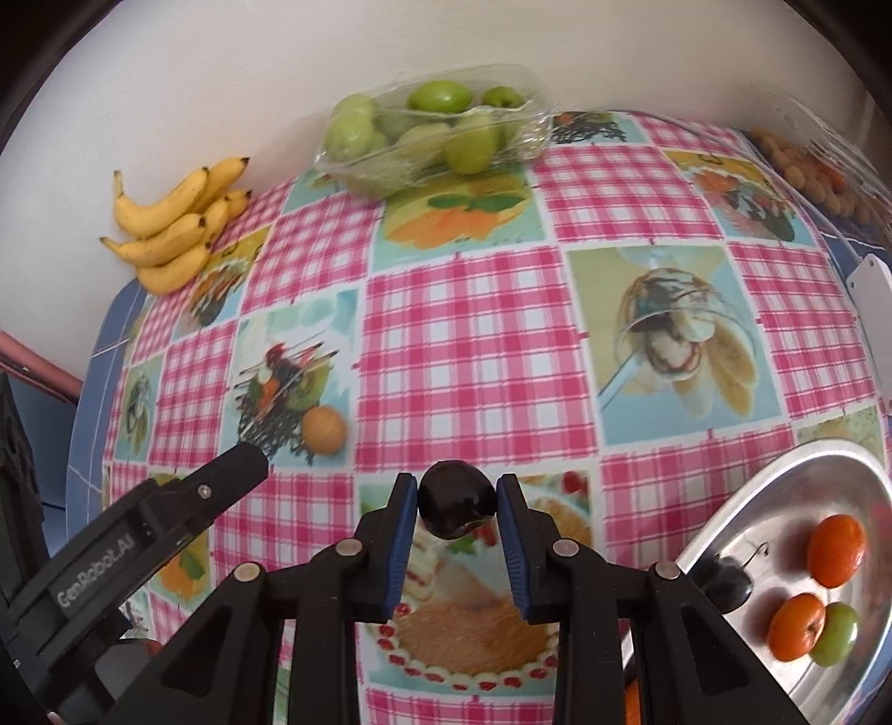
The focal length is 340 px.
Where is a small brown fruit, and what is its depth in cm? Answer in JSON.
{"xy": [323, 429], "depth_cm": 16.7}
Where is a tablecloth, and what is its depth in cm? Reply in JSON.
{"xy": [474, 346], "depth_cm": 18.1}
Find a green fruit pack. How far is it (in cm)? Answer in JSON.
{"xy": [429, 130], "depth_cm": 19.0}
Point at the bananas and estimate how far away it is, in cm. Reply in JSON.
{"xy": [178, 228], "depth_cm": 24.5}
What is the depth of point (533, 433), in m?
0.16
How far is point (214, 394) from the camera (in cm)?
22.5
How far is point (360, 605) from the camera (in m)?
0.07
